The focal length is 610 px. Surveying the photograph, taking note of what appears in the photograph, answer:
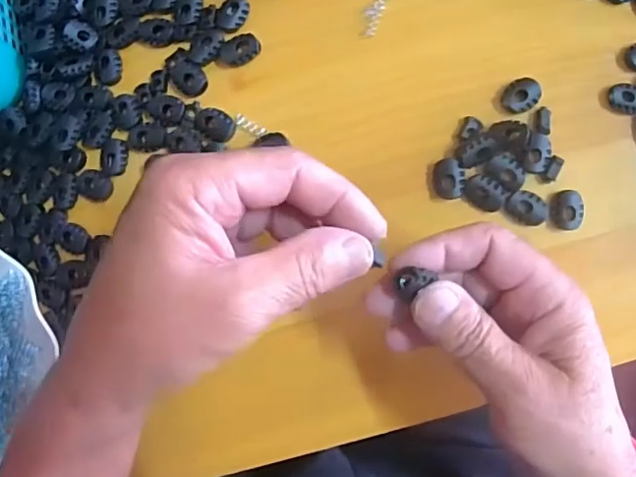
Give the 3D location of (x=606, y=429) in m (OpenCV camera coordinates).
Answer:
(0.119, 0.074, 0.221)

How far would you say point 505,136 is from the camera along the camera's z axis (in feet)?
1.01

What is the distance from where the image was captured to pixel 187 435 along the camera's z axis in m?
0.34

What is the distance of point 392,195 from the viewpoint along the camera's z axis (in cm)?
33.0

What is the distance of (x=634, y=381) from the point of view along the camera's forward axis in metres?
0.77

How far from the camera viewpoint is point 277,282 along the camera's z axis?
209 mm

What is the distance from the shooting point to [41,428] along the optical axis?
0.21 metres

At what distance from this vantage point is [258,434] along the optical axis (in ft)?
1.11

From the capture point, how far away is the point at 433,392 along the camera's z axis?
1.062 feet

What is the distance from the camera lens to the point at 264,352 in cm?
34.0

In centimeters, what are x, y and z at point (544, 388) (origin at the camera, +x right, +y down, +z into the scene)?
(8.8, 5.6, 22.0)

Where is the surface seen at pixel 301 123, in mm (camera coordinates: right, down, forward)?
(-9, -64, 332)
